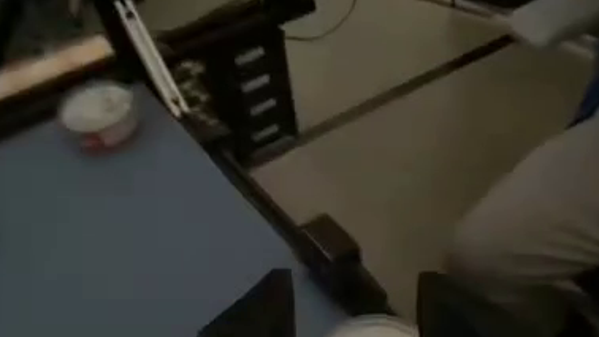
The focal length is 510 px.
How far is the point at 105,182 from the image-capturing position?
0.561m

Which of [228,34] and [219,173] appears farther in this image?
[228,34]

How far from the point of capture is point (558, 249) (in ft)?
2.340

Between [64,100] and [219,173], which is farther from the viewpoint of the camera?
[64,100]

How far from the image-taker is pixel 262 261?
0.449m

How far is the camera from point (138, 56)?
2.143 ft

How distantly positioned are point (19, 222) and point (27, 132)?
0.171 meters

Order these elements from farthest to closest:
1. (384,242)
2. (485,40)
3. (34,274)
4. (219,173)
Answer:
(485,40), (384,242), (219,173), (34,274)

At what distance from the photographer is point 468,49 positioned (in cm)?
230.4

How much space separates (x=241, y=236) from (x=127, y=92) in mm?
258

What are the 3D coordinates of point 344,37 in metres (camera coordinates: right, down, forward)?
(0.220, -0.629, 2.522)

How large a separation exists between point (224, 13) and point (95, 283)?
486mm

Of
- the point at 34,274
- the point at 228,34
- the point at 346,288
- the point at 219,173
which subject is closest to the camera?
the point at 346,288

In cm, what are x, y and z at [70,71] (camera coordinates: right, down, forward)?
(-30.2, -12.7, 69.6)

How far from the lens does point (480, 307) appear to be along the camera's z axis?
0.084 meters

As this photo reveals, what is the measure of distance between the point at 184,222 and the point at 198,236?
27 mm

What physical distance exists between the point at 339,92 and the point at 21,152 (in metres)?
1.643

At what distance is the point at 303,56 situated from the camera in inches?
95.83

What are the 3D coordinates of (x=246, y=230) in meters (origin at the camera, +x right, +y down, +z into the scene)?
(-0.049, 0.058, 0.480)

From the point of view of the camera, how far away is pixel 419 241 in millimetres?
1498

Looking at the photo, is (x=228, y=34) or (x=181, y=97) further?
(x=228, y=34)

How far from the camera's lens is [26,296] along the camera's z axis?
0.453m

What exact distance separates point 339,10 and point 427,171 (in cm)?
134.5
